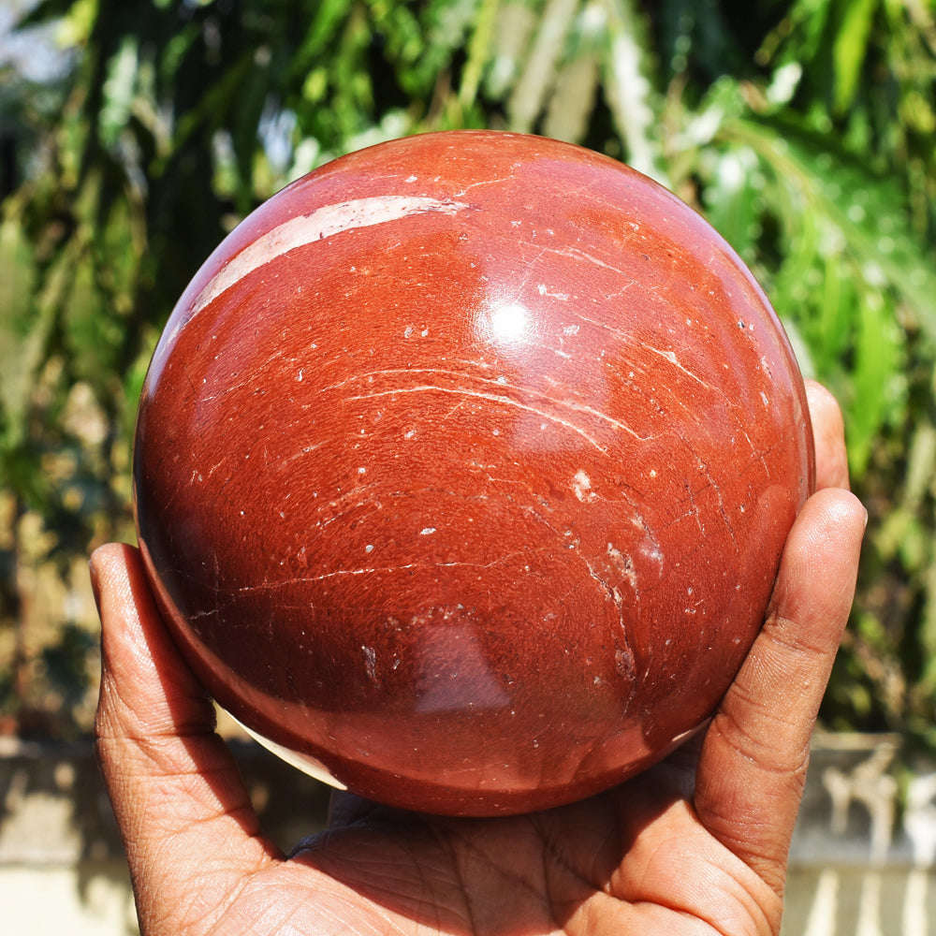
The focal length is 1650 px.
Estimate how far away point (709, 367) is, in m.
0.328
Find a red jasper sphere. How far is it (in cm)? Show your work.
Pixel: (471, 469)
Edge pixels: (358, 792), (588, 151)
Apparent size = √((588 − 358)² + (792 − 151)²) = 681 px
Real size ≈ 13.4 cm
Distance from the camera = focal length × real size / apparent size = 1650 × 13.4 / 681 = 32.5 cm
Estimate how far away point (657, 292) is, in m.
0.330
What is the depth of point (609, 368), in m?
0.319
